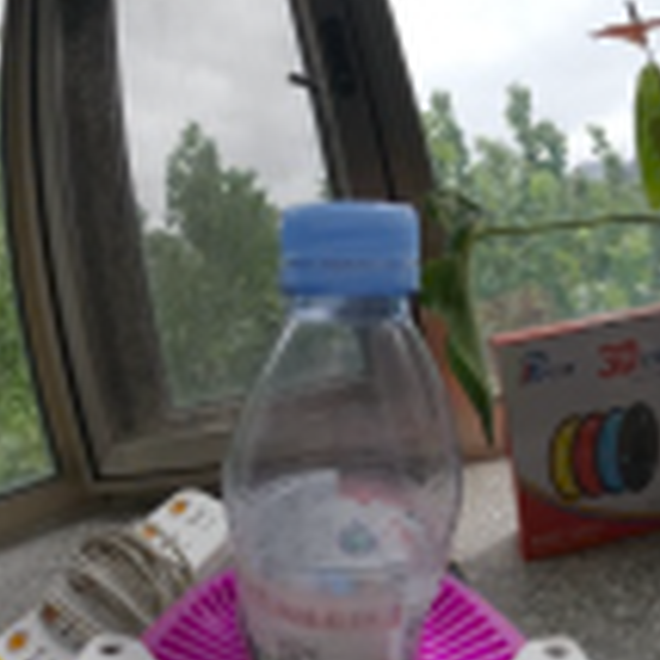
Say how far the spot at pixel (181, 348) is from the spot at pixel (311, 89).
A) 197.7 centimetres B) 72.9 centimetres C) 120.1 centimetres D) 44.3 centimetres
D)
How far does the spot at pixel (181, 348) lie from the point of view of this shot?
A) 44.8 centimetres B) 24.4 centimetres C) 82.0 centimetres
C)
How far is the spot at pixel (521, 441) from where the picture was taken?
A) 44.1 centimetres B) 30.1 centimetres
A)
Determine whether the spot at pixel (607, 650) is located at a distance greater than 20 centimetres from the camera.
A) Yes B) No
A)
